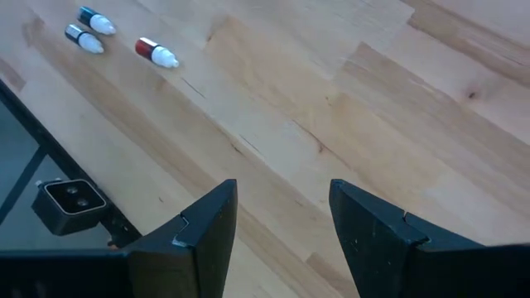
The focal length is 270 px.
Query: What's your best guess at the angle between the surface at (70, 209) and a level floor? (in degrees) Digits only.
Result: 83
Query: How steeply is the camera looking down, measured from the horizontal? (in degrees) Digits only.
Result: 74
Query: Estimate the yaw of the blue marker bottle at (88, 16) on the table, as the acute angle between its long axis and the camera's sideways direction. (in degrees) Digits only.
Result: 28
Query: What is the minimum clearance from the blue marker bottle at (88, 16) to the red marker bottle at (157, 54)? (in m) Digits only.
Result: 0.05
